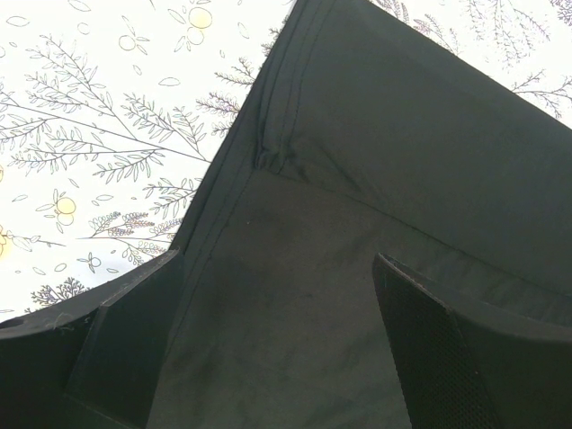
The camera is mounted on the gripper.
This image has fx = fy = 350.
- Depth of pixel column 107, row 32 from the viewer?
- The camera sees pixel column 107, row 32 at a depth of 18.7 cm.
- What's the distance to pixel column 181, row 184 from the camera position?
- Along the camera's viewing axis, pixel column 181, row 184 is 20.7 cm out.
- How far is pixel column 522, row 128 from where the picture was taken?
- The scene depth at pixel column 522, row 128 is 23.7 cm.
- Could you check if pixel column 517, row 282 is closer to the camera than 40 cm? True or false?
- True
